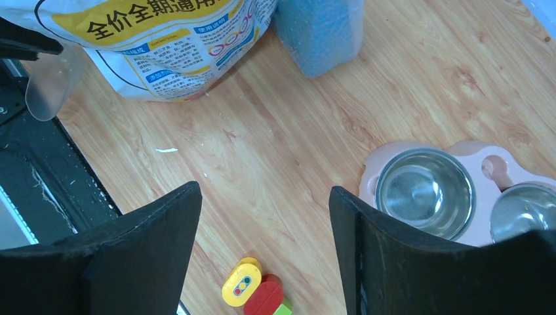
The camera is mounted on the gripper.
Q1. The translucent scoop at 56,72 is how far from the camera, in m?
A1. I'd estimate 0.44 m.

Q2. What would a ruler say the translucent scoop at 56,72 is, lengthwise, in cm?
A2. About 12 cm.

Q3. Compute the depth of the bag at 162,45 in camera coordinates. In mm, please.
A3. Roughly 255 mm from the viewpoint.

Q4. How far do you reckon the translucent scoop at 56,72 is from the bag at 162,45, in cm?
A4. Looks like 31 cm.

